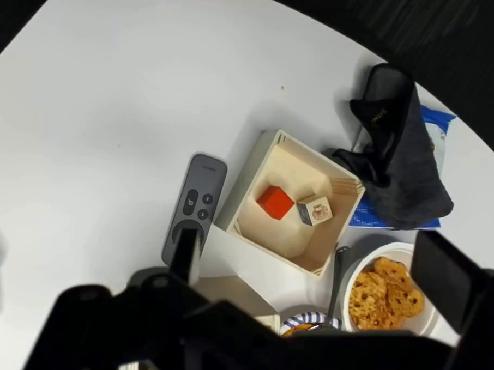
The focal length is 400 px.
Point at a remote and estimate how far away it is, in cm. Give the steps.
Position in the image: (197, 200)
Edges: (175, 206), (213, 218)
Size in the image = sqrt((213 - 175)^2 + (218 - 206)^2) = 40 px
Physical size: about 4.8 cm
Depth = focal length * physical size / size in the image = 400 * 4.8 / 40 = 48.0 cm
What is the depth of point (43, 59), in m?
0.443
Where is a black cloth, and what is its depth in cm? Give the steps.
Position in the image: (396, 170)
Edges: (363, 96), (405, 228)
Size in the image = sqrt((405 - 363)^2 + (228 - 96)^2) = 139 px
Physical size: about 17.7 cm
Depth = focal length * physical size / size in the image = 400 * 17.7 / 139 = 50.9 cm
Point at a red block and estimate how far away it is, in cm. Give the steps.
Position in the image: (275, 202)
Edges: (265, 191), (285, 212)
Size in the image = sqrt((285 - 265)^2 + (212 - 191)^2) = 29 px
Physical size: about 3.6 cm
Depth = focal length * physical size / size in the image = 400 * 3.6 / 29 = 49.7 cm
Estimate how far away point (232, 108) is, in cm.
49.7
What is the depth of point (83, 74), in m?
0.453
